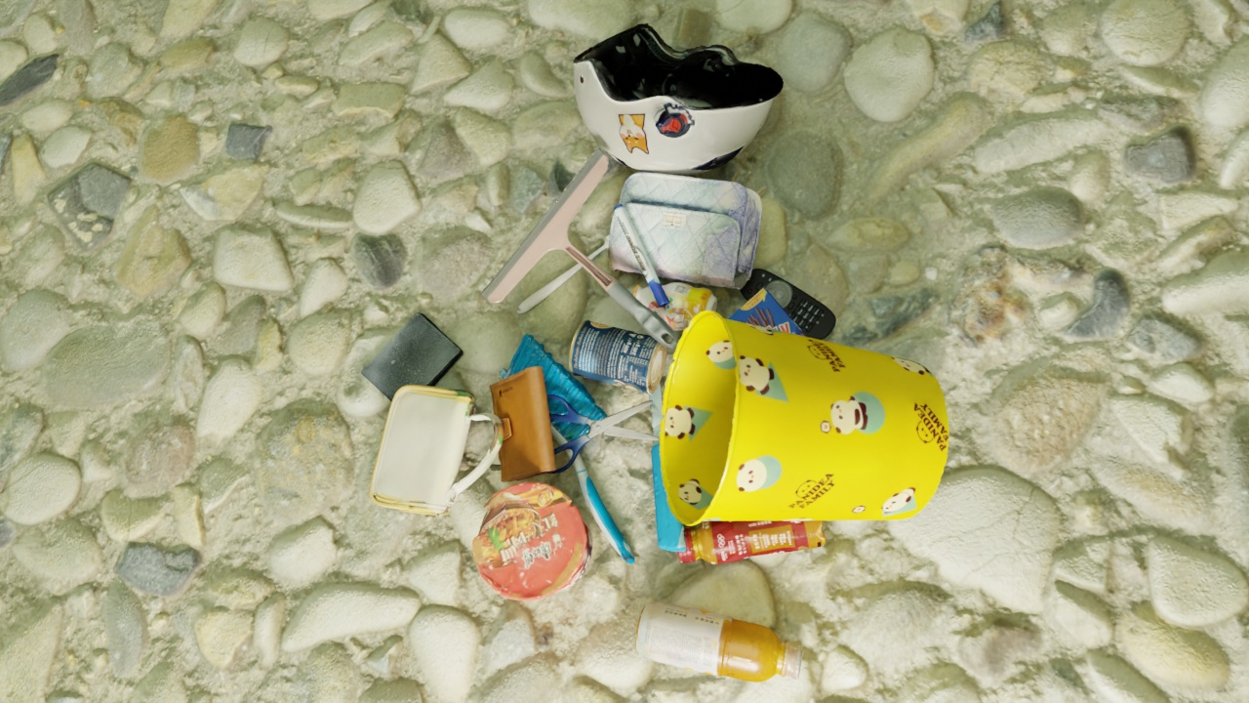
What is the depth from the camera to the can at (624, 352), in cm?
115.9
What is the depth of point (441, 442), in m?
1.126
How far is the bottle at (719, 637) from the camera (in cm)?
103.7
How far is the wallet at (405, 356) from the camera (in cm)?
125.1
